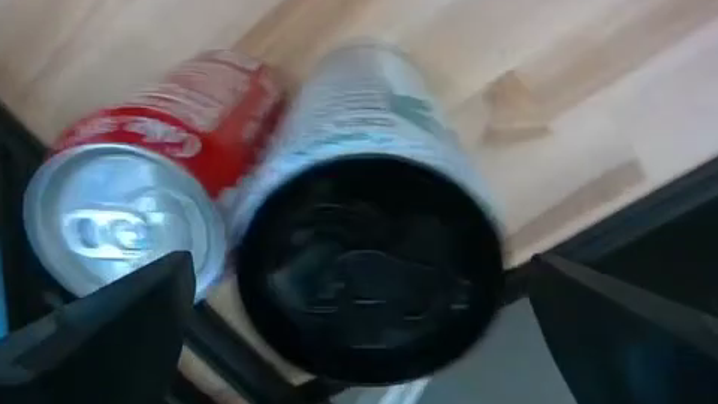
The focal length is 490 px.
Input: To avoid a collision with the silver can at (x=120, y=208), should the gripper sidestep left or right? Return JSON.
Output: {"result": "right"}
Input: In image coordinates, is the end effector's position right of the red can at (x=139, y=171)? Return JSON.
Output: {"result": true}
